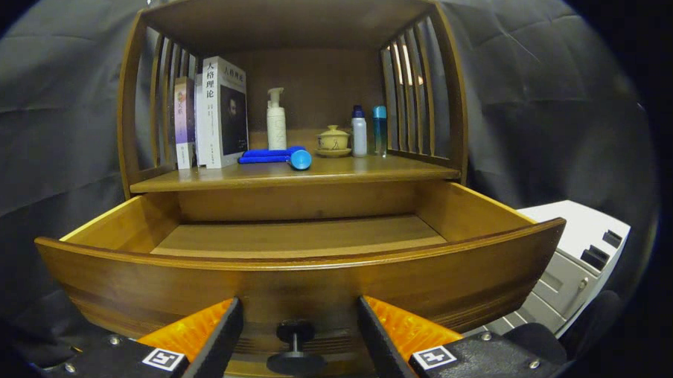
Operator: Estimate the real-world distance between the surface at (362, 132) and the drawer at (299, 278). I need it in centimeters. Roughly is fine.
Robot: Approx. 48 cm.
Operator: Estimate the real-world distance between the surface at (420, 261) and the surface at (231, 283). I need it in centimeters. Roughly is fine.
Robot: Approx. 11 cm.
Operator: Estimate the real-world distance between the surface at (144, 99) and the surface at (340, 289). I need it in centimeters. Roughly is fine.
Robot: Approx. 108 cm.
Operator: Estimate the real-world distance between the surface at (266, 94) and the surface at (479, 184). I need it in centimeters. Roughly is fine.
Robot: Approx. 103 cm.
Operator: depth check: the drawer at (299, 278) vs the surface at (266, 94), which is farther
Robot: The surface at (266, 94).
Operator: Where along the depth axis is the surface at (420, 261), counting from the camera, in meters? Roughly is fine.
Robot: Approx. 0.14 m.
